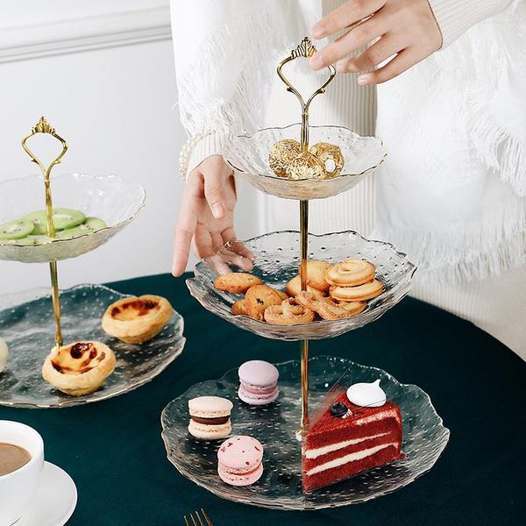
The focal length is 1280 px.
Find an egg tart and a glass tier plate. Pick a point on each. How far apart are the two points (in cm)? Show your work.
Egg tart: pixel (79, 367), depth ~ 121.7 cm
Glass tier plate: pixel (287, 445), depth ~ 115.6 cm
Difference across the image ~ 20.8 cm
Depth difference = 121.7 - 115.6 = 6.1 cm
Total distance = sqrt(difference across the image**2 + depth difference**2) = sqrt(20.8**2 + 6.1**2) = 21.7 cm
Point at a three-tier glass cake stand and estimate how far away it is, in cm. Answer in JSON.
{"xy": [302, 371], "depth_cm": 114.0}
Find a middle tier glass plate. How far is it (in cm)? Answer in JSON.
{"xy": [287, 267], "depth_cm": 117.9}
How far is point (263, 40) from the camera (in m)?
1.287
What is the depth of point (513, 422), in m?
1.172
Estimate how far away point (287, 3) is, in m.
1.308
